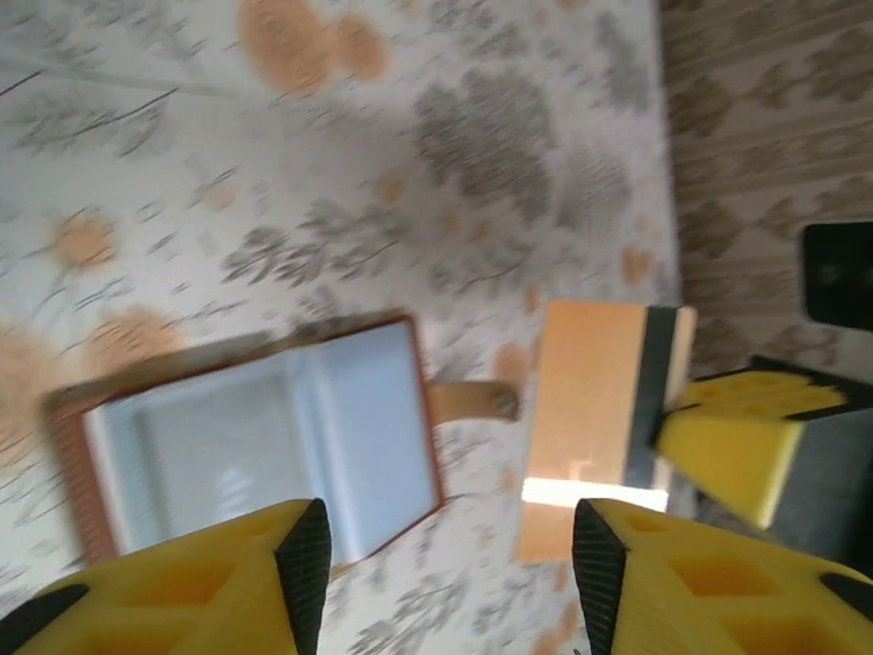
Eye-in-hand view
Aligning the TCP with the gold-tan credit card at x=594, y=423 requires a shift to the right.
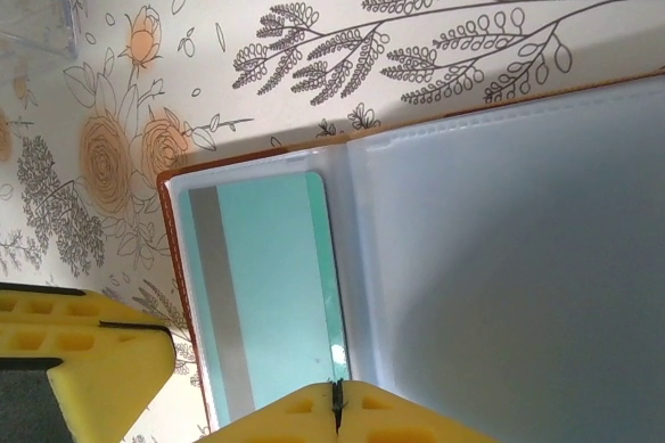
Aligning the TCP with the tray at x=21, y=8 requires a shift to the left.
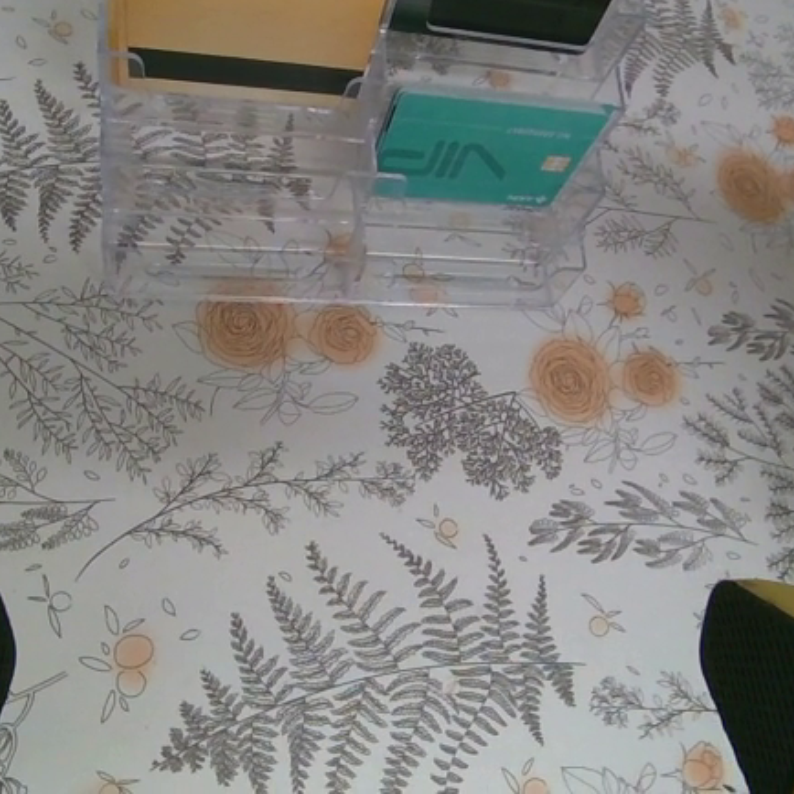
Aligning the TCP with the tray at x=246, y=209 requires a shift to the left.
